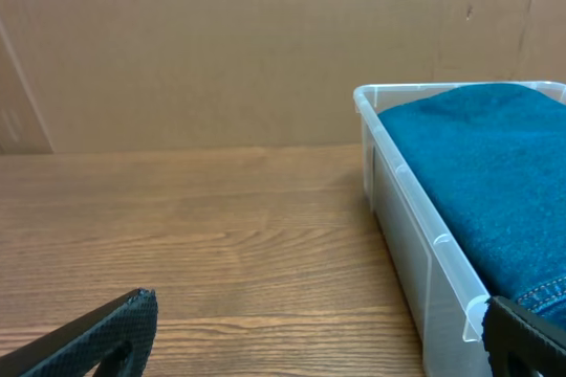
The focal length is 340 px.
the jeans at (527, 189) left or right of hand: right
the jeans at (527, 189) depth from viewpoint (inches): 9.8
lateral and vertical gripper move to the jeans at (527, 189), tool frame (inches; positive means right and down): [6.1, 1.5]
